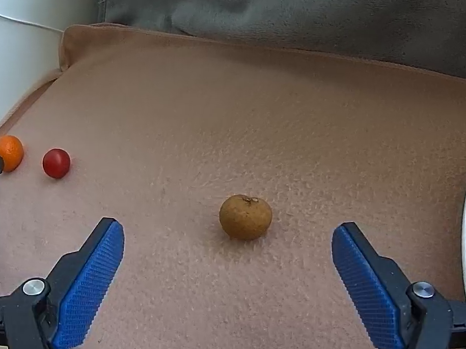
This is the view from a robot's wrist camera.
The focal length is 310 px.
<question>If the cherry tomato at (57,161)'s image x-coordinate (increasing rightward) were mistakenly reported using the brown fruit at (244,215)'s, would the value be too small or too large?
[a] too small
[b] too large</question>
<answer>[b] too large</answer>
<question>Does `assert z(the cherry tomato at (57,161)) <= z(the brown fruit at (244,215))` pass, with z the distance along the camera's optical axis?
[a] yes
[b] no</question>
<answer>[b] no</answer>
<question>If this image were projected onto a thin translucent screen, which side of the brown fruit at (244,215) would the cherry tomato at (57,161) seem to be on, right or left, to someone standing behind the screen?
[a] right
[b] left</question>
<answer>[a] right</answer>
